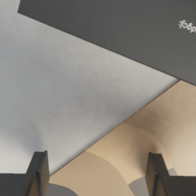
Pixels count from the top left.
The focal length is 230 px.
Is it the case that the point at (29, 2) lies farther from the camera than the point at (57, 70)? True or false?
False.
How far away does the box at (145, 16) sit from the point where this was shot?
~7.7 cm.
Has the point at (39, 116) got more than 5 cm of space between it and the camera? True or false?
True.
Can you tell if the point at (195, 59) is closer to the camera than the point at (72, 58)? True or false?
True.
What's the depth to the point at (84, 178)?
~13.2 cm.
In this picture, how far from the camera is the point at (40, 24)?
~10.3 cm.
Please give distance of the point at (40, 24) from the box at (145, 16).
~5.0 cm.
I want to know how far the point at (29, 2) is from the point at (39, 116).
~6.1 cm.
